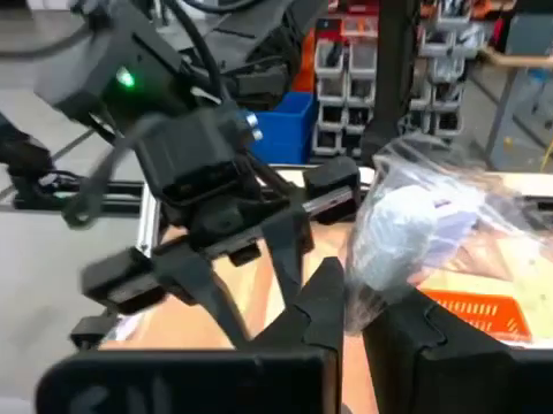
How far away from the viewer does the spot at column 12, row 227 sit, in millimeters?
Estimated at 2078 millimeters.
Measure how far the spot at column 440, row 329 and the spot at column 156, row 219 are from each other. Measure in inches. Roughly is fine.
Roughly 22 inches in a straight line.
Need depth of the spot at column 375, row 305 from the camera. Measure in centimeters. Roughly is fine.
The camera is 8 centimeters from the spot at column 375, row 305.
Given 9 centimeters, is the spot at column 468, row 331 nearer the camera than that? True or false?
true
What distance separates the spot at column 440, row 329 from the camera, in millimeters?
The camera is 61 millimeters from the spot at column 440, row 329.
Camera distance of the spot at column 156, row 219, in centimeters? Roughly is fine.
I'd say 58 centimeters.
